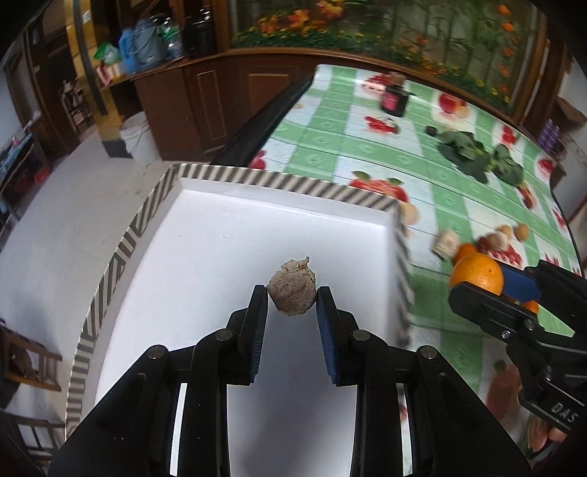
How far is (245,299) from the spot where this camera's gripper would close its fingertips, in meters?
0.053

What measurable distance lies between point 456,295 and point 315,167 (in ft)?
0.725

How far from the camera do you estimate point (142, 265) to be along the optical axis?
0.170 m

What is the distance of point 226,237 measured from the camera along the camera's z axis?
19.7 centimetres

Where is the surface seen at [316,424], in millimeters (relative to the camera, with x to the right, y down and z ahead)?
(18, 130, 119)

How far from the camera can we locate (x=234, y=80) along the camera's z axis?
3.412 feet

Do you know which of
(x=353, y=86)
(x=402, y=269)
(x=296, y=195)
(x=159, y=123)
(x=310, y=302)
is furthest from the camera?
(x=159, y=123)

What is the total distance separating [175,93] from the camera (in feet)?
3.227

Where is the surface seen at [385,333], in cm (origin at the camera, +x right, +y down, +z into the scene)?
(7.5, 7.5, 15.8)

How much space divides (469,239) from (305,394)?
0.822 feet

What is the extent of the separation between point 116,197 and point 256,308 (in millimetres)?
1775

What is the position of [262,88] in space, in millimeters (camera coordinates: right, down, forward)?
(-161, -864, 1081)

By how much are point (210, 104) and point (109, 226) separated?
3.340ft

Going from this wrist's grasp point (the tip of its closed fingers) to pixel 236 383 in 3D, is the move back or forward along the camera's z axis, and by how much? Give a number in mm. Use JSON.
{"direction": "back", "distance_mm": 64}

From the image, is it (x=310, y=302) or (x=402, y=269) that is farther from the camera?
(x=402, y=269)

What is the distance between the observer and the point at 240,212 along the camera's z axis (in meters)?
0.213

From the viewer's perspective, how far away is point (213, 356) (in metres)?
0.066

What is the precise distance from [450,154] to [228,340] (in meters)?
0.423

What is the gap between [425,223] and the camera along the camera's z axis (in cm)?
22.7

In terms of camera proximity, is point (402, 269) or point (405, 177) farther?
point (405, 177)

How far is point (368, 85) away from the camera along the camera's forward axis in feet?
1.402

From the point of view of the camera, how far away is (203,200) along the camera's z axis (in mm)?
217

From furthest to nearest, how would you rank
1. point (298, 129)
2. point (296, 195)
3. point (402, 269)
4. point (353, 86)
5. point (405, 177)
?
point (353, 86) → point (298, 129) → point (405, 177) → point (296, 195) → point (402, 269)

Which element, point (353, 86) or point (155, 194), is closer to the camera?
point (155, 194)

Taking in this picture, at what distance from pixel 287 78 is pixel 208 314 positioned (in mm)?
1255

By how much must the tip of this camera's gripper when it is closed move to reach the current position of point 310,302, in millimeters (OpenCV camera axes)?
(11, -1, -15)

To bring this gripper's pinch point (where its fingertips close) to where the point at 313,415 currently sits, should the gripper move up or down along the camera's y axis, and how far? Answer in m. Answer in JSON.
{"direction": "down", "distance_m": 0.089}
